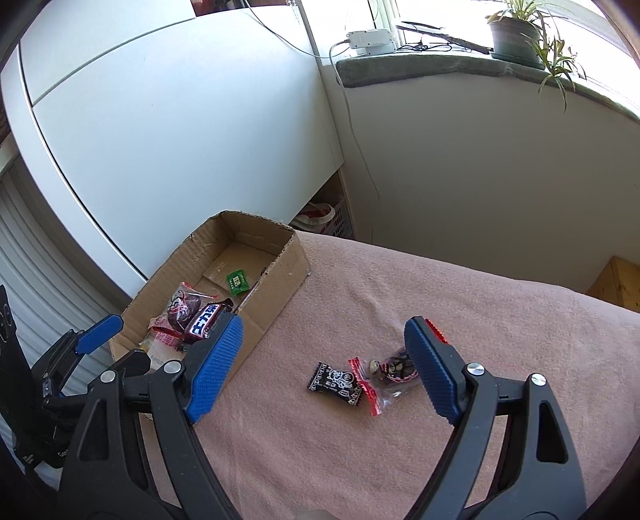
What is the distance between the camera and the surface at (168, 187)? Approximately 0.32 metres.
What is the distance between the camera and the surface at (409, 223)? Approximately 0.73 metres.
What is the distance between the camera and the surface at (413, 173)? Approximately 0.60 metres.
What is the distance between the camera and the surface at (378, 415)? Approximately 0.17 metres.
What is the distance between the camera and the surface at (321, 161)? Approximately 0.64 metres.
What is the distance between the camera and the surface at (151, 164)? Approximately 0.29 metres.
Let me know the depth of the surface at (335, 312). Approximately 0.25 metres.
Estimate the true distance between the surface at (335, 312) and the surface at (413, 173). Approximately 0.50 metres.
